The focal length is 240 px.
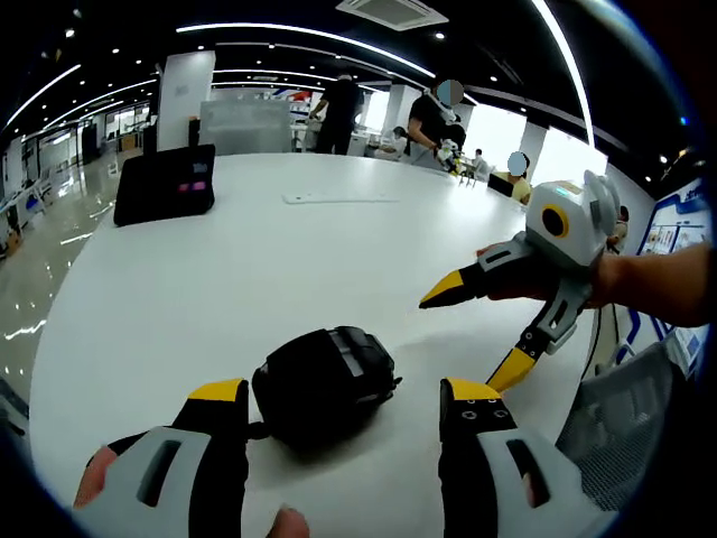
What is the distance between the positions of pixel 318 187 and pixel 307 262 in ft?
1.16

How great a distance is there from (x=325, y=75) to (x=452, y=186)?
5983 millimetres

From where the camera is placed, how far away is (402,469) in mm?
135

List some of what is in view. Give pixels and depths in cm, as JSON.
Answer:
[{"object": "table", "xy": [258, 258], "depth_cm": 31.3}, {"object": "case", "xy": [326, 385], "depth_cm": 10.4}]

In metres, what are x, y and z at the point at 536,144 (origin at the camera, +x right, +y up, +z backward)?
(4.156, 2.903, -3.552)

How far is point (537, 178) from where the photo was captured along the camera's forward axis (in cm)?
380.7

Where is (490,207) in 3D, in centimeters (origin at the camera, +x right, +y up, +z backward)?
(62.5, 29.2, -91.9)

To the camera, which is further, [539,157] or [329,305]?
[539,157]

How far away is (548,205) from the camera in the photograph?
12.6cm

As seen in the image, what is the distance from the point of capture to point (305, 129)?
2.73 m

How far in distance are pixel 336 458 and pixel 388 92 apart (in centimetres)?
740.0

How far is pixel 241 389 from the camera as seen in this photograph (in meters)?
0.10

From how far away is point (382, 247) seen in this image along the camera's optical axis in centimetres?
40.2

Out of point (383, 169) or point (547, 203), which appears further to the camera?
point (383, 169)

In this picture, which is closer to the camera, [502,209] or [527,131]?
[502,209]

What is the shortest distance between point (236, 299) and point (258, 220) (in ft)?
0.67

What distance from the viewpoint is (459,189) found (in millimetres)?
1066

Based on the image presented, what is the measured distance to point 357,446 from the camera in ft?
0.49
